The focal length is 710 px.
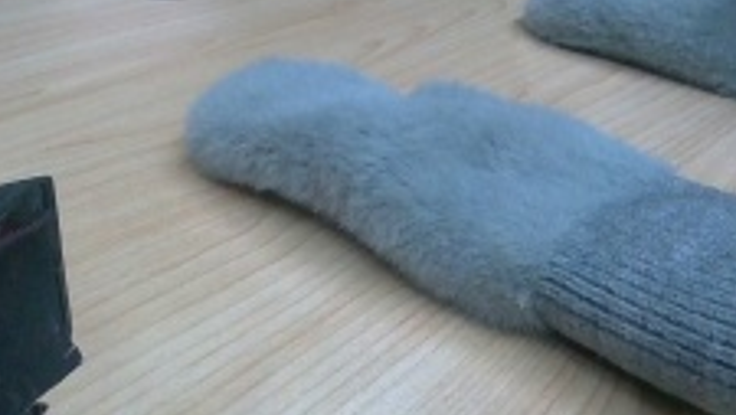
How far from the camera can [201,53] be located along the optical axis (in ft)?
1.213

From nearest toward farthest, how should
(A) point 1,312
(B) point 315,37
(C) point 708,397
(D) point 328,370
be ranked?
(A) point 1,312, (C) point 708,397, (D) point 328,370, (B) point 315,37

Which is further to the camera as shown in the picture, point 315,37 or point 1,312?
point 315,37

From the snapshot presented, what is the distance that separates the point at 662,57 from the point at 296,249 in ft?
0.761

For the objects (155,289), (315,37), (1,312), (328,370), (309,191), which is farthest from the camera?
(315,37)

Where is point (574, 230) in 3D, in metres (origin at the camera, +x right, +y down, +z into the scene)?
(0.055, 0.006, 0.192)

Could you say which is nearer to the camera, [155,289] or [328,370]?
[328,370]

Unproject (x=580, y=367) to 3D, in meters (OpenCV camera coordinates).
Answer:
(0.055, 0.041, 0.186)

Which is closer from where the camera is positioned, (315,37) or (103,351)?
(103,351)

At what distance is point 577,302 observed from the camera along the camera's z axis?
18.0 centimetres

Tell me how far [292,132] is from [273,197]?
0.090 ft

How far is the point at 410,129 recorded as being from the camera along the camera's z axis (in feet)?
0.752

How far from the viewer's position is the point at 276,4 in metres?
0.443

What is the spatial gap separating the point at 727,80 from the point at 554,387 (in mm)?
228

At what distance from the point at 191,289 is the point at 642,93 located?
240mm

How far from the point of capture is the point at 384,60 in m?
0.366

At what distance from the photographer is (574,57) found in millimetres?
378

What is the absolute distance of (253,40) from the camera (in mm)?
388

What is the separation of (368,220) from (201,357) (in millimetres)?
64

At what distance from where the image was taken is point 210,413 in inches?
6.63

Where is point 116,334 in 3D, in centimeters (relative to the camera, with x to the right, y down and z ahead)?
(-6.8, 3.4, 19.0)

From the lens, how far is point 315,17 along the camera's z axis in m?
0.423

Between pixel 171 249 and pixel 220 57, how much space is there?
169 mm
